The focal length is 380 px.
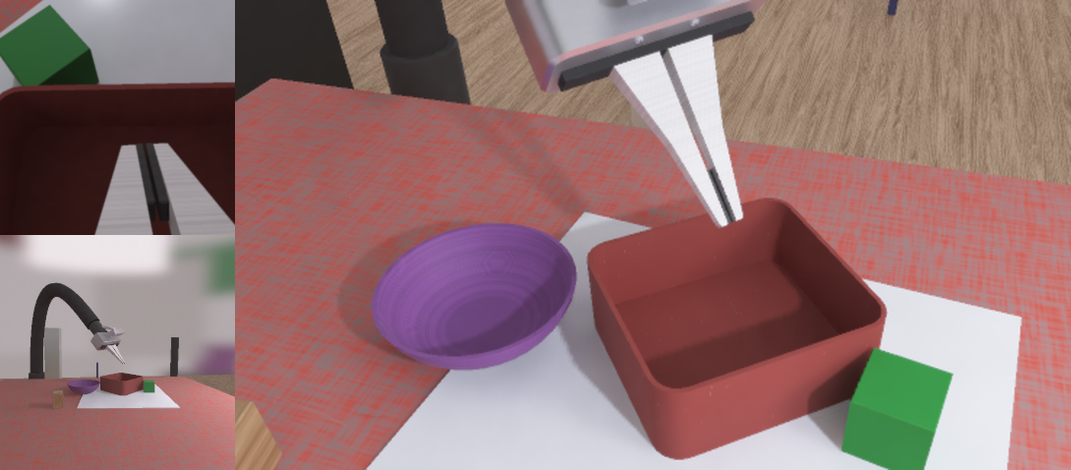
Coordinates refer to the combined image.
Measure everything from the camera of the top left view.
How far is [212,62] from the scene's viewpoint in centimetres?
27.1

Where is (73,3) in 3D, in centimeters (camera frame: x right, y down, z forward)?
(-3.6, -9.1, 30.0)

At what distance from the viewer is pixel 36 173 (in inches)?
9.75

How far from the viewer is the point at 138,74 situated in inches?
10.71

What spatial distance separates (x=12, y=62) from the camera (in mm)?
230

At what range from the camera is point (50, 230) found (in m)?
0.234

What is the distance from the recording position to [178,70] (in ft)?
0.888

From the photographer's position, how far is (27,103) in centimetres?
22.2

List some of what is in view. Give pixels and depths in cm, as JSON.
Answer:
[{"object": "block", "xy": [46, 52], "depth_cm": 23.1}, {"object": "bin", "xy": [74, 160], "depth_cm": 24.9}]

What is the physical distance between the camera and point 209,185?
0.778 feet
